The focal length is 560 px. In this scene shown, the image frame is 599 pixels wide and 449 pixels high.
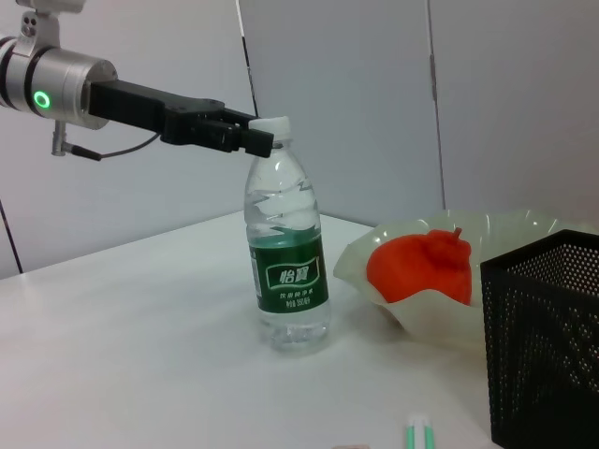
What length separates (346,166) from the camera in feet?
2.54

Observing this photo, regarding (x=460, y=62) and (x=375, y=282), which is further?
(x=460, y=62)

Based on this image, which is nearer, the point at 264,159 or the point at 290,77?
the point at 264,159

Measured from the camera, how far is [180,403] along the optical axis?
412mm

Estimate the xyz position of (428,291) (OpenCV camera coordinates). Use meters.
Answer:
(0.084, 0.045, 0.391)

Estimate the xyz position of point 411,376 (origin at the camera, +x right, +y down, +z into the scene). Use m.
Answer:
(0.075, 0.107, 0.404)

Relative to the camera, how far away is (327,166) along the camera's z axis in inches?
32.12

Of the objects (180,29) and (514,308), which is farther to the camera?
(180,29)

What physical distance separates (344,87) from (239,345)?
38.9 centimetres

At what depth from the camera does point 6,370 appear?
0.50 metres

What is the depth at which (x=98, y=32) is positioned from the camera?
31.47 inches

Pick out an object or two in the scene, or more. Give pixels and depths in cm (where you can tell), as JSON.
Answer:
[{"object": "pen holder", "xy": [547, 338], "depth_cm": 27.3}, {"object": "upright bottle", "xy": [288, 253], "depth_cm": 43.3}, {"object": "art knife", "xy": [420, 436]}, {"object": "plate", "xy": [421, 303], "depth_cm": 40.2}]

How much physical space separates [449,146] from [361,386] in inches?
12.24

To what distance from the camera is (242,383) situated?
426mm

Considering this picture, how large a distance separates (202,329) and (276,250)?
0.463 ft

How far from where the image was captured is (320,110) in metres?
0.79

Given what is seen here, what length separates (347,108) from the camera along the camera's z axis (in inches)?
29.14

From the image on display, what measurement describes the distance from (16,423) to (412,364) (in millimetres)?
293
